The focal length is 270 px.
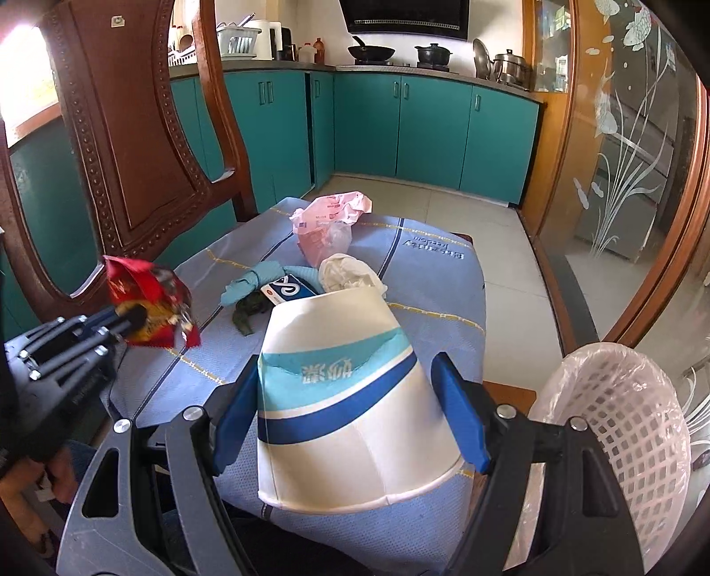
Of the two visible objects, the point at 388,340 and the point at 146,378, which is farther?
the point at 146,378

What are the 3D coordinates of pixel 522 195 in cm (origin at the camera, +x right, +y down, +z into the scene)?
(110.1, -59.1, 143.0)

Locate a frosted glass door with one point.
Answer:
(634, 146)

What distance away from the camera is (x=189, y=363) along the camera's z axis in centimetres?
23.9

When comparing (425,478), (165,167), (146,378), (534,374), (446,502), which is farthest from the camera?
(534,374)

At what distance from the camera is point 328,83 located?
127.2cm

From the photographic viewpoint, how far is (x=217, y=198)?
1.231 ft

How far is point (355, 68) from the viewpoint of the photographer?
1.234 m

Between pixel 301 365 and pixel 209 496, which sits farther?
pixel 301 365

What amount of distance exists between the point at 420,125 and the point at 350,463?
1.703 meters

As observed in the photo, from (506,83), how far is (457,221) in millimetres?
1066

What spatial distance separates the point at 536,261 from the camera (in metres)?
1.101

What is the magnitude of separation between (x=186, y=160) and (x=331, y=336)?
1.203 ft

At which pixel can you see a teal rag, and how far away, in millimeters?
(257, 279), 278 millimeters

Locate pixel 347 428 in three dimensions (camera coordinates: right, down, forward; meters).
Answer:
(-0.001, 0.048, 0.085)

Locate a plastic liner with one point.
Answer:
(621,426)

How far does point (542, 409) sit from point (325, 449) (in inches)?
6.35

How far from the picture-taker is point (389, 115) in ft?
4.572

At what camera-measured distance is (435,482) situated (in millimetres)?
75

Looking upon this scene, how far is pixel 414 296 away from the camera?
306 millimetres
